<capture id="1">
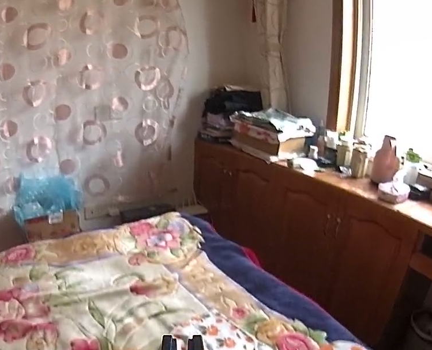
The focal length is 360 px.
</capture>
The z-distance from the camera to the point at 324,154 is 1.9 meters.
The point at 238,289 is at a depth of 1.1 meters.
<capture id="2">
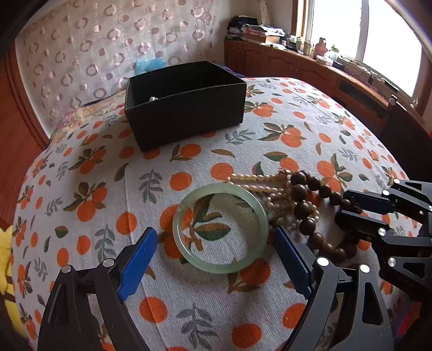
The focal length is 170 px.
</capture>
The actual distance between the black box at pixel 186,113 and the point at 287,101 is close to 0.2 meters.
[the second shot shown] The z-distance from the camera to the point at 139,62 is 1.3 meters.
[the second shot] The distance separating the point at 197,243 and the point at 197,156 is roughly 0.1 meters.
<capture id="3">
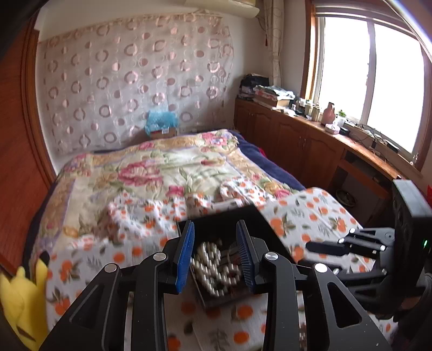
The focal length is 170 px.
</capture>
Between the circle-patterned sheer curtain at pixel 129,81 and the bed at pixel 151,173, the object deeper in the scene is the circle-patterned sheer curtain.
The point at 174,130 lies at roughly 1.7 meters from the camera.
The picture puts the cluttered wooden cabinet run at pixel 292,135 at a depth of 1.4 meters.
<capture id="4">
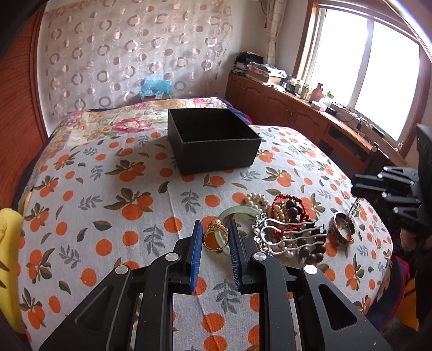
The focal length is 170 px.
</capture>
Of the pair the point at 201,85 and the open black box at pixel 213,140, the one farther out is the point at 201,85.
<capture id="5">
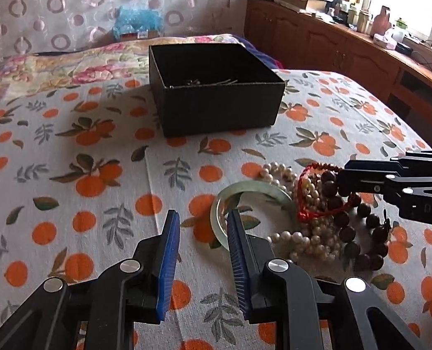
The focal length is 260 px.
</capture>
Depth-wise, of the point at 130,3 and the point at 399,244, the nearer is the point at 399,244.
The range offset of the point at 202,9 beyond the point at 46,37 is 0.4 meters.
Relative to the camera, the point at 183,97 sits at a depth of 0.2 meters.
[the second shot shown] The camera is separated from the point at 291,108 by 0.2 meters.
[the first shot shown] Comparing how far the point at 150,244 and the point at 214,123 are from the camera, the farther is the point at 214,123.
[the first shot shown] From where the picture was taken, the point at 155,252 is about 1.3 meters away.
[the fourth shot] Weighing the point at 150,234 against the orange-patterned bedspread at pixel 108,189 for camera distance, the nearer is the point at 150,234.
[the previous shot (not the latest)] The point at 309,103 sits 1.3 meters from the camera.
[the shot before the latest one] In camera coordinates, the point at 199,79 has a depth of 1.8 meters.
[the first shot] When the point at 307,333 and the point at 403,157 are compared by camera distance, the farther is the point at 403,157.
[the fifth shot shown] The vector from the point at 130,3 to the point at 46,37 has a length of 0.7 meters.
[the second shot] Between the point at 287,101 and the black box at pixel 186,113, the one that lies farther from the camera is the point at 287,101.
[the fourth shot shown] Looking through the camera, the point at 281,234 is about 0.2 meters away.
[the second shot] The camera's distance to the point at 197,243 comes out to 0.1 meters.
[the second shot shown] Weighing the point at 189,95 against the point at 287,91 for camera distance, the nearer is the point at 189,95.
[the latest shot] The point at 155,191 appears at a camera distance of 0.2 meters.
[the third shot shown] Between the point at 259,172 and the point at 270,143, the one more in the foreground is the point at 259,172.
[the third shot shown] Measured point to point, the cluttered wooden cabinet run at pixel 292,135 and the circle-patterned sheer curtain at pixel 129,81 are 1.7 meters apart.
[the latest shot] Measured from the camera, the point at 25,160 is 0.2 meters away.
